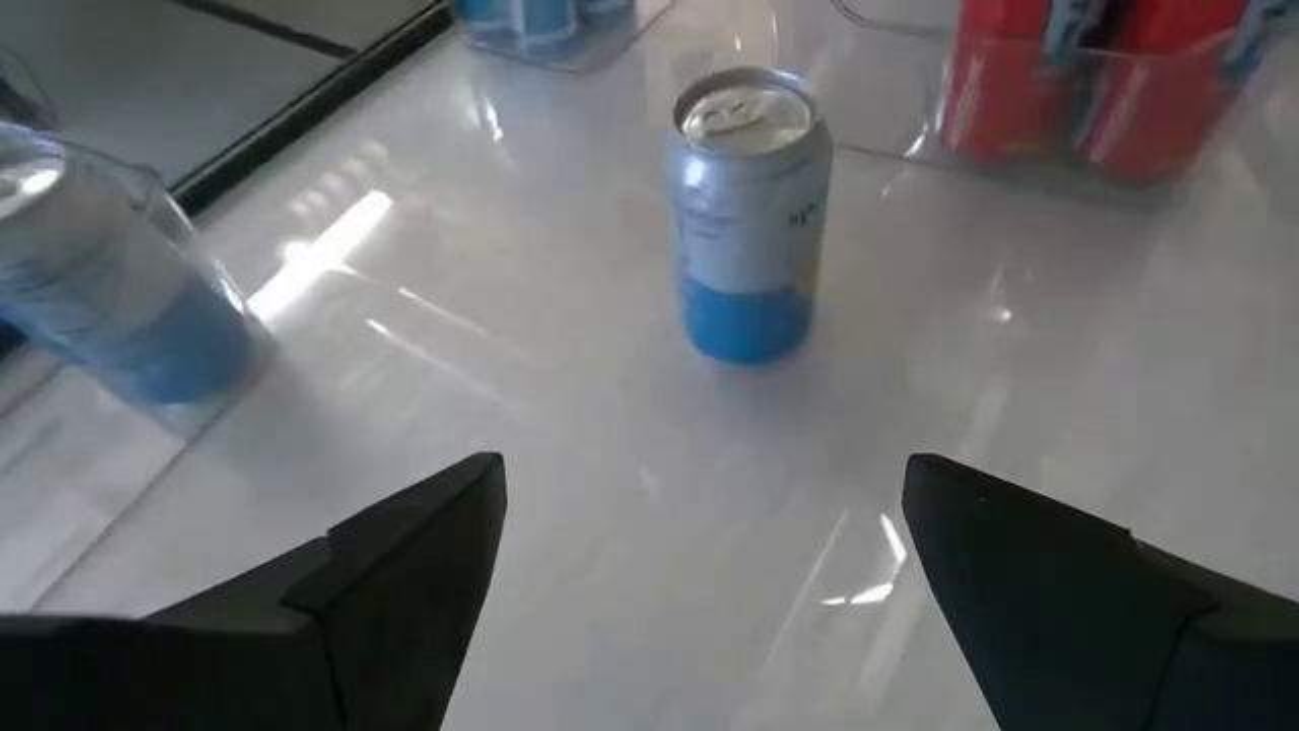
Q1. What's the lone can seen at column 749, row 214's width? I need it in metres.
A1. 0.062 m.

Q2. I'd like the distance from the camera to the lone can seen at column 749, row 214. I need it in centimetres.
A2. 25.2 cm.

